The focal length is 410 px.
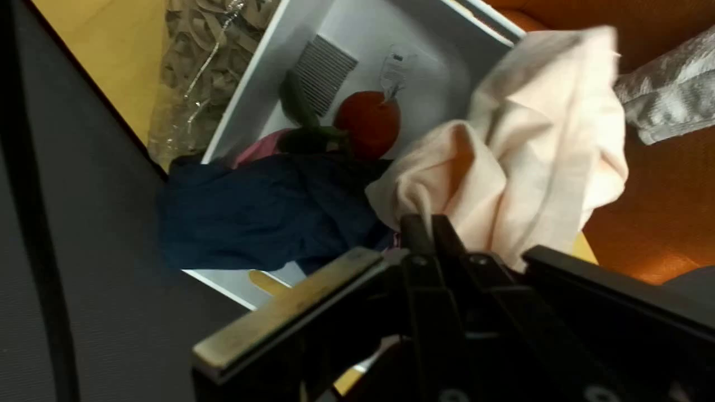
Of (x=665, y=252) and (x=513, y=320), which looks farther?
(x=665, y=252)

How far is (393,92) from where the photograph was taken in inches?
19.37

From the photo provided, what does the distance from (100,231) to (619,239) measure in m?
0.860

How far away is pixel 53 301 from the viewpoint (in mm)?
548

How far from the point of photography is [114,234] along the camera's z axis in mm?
568

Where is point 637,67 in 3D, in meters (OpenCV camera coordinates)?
(0.446, -0.213, 0.653)

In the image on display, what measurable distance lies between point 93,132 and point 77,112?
31mm

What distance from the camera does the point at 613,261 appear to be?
75.6 centimetres

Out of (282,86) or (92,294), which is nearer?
(282,86)

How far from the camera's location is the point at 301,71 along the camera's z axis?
490mm

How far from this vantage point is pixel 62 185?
544mm

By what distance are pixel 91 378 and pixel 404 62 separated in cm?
58.8

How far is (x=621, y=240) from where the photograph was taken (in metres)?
0.754

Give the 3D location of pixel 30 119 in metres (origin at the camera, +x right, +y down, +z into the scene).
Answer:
(-0.422, -0.105, 0.530)

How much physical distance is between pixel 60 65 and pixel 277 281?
40.6cm

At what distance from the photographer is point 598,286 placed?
0.363 ft

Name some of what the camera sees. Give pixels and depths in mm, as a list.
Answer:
- crumpled dark blue cloth [273,209]: 466 mm
